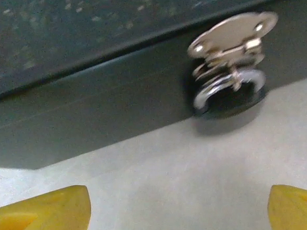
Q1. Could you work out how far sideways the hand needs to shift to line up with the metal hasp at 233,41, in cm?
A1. 1.4 centimetres to the right

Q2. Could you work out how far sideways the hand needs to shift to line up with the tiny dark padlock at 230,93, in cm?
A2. 1.8 centimetres to the right

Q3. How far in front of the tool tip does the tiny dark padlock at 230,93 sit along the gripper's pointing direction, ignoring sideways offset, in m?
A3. ~0.016 metres

